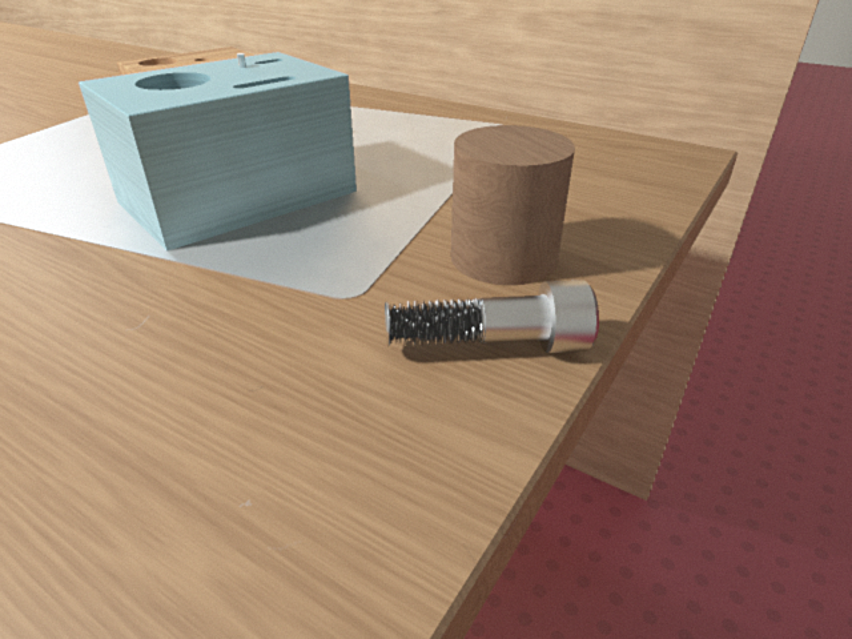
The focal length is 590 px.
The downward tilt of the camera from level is 35°.
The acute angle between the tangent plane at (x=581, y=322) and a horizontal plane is 65°.
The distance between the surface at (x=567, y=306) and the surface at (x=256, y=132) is 21 centimeters.
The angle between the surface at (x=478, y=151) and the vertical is 89°.
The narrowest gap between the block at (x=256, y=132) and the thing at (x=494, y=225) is 10 centimeters.
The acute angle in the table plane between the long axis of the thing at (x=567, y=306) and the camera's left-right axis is 4°.
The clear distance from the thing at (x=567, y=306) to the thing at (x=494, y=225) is 4 centimeters.
